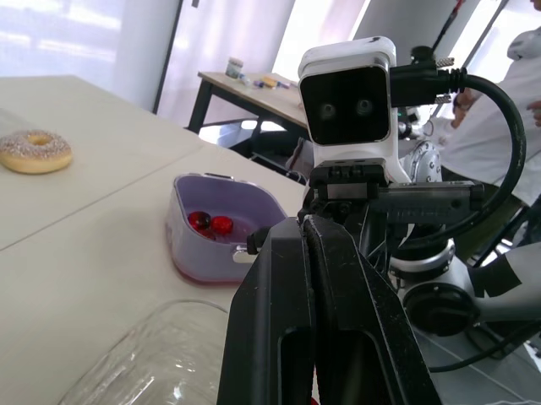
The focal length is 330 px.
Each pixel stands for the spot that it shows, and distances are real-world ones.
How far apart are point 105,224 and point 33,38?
676mm

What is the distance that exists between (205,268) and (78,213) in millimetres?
181

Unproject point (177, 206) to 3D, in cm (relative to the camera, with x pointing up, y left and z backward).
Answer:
(-0.4, 10.7, -37.7)

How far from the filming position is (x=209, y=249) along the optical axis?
0.35m

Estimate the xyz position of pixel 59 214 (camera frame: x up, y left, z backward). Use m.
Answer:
(-0.014, 0.253, -0.393)

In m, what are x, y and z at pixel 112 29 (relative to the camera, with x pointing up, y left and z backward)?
(0.516, 0.472, -0.974)

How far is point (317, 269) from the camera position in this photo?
6.8 cm

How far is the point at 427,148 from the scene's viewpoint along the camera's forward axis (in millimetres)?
249

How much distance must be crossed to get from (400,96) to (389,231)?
65 millimetres

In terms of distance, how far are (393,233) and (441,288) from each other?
17.7cm

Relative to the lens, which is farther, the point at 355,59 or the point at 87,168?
the point at 87,168

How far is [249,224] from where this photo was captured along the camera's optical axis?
498mm

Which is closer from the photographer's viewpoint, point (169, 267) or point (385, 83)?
point (385, 83)

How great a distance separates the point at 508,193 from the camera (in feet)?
0.50

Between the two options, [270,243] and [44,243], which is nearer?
[270,243]

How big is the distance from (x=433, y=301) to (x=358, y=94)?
0.24 m

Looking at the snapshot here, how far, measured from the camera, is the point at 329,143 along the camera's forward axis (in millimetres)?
170

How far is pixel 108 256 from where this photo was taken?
36.7 centimetres

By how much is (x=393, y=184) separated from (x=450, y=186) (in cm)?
2.6

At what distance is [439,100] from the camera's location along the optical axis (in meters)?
0.15

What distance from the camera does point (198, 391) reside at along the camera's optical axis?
0.910 ft

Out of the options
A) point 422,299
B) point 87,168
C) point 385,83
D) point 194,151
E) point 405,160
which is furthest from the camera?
point 194,151

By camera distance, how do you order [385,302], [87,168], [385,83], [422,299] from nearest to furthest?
1. [385,302]
2. [385,83]
3. [422,299]
4. [87,168]
